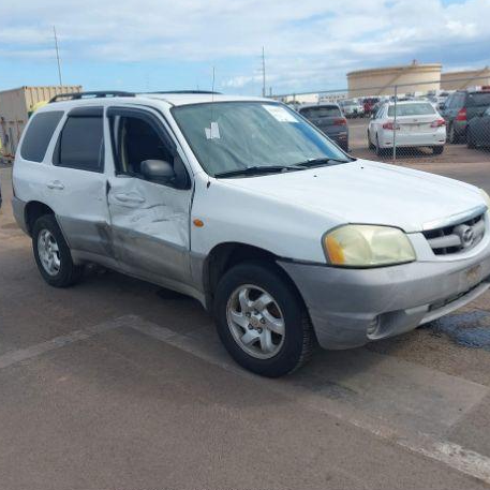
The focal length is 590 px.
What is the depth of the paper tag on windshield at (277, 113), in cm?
532.0
